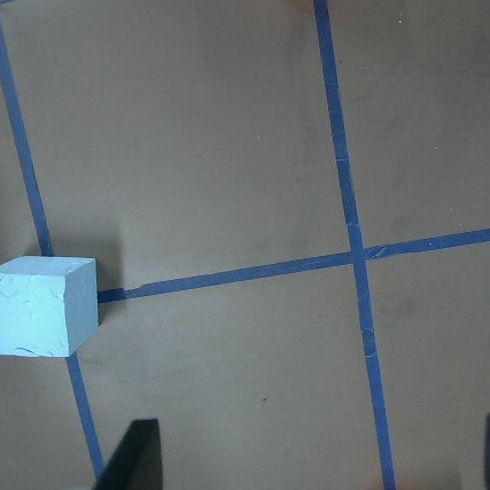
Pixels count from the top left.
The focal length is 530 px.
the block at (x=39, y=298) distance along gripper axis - 8.3 in
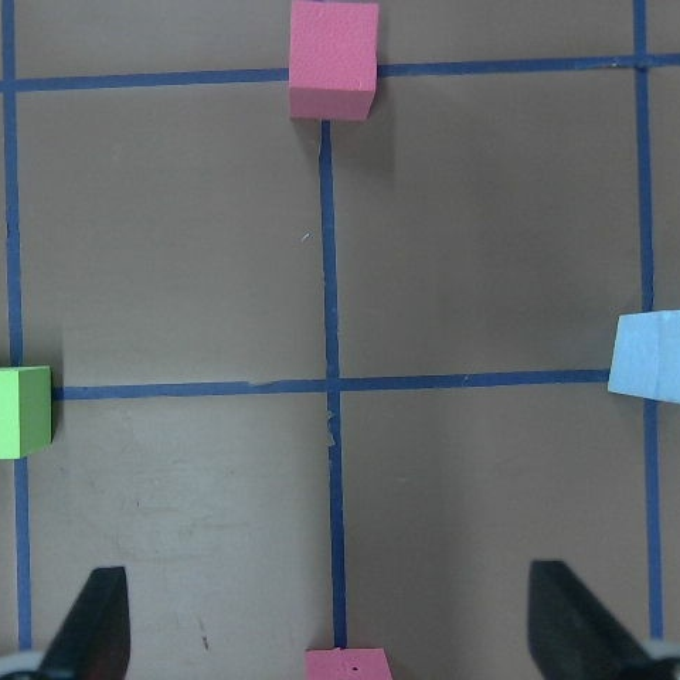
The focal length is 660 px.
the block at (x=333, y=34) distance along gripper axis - 12.3 in
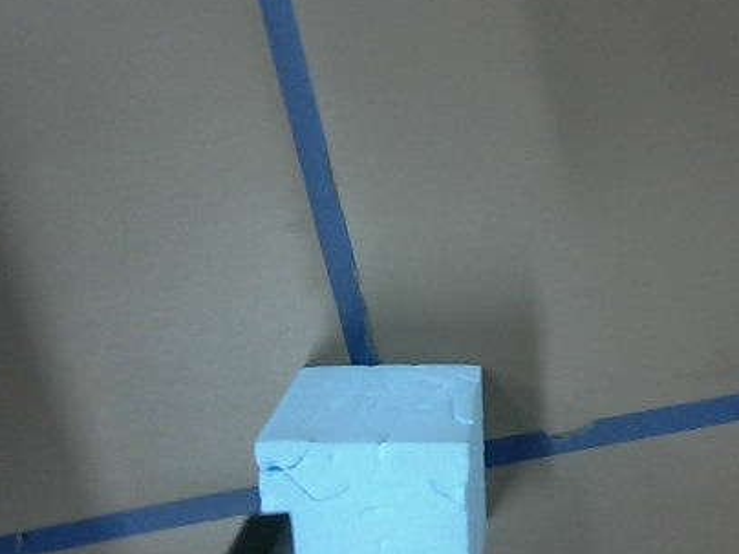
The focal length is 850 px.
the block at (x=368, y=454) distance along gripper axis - 2.6 in
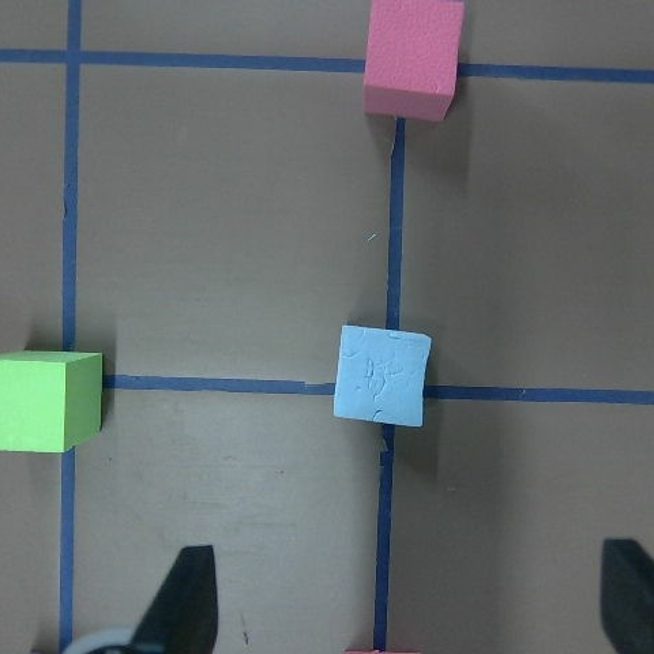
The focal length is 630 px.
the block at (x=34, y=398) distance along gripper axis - 9.9 in
